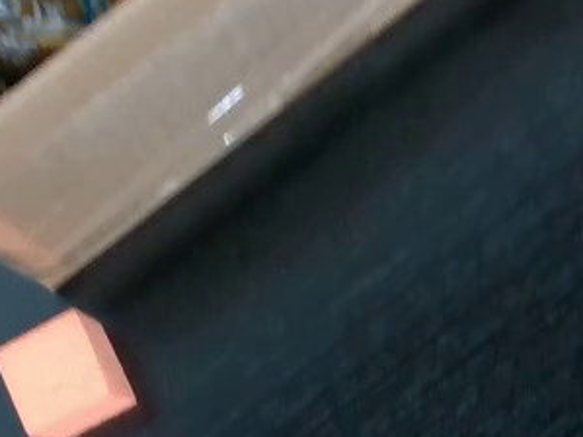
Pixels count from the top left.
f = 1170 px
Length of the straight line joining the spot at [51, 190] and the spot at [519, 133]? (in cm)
18.5 centimeters.
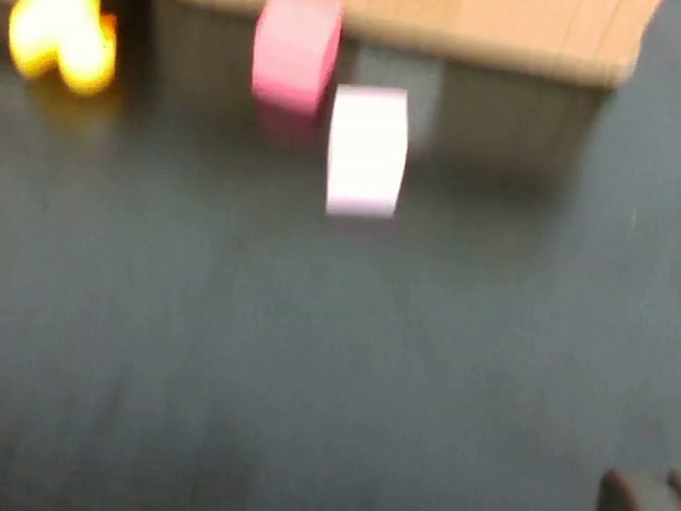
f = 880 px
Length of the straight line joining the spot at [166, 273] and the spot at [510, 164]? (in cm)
19.9 centimeters.
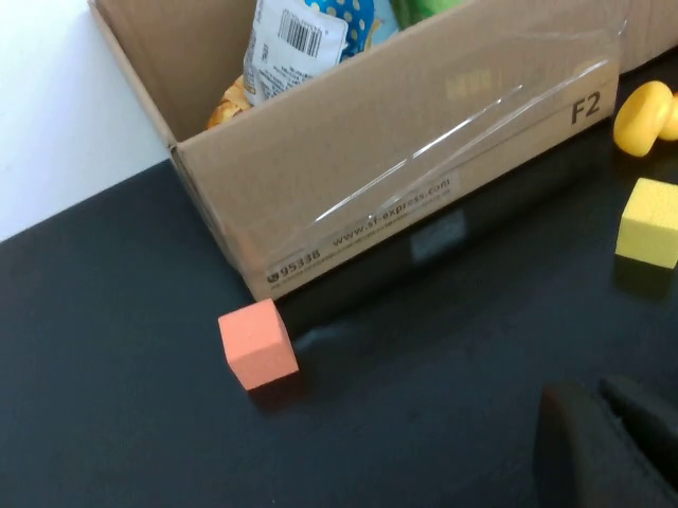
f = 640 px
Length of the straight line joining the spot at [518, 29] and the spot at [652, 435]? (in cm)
33.9 centimeters.
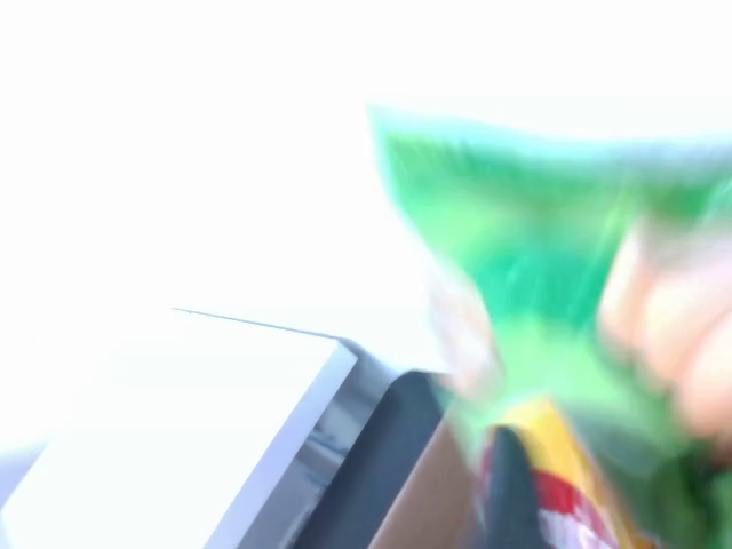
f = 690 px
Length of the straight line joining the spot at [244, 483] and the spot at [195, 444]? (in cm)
12.5 centimeters.
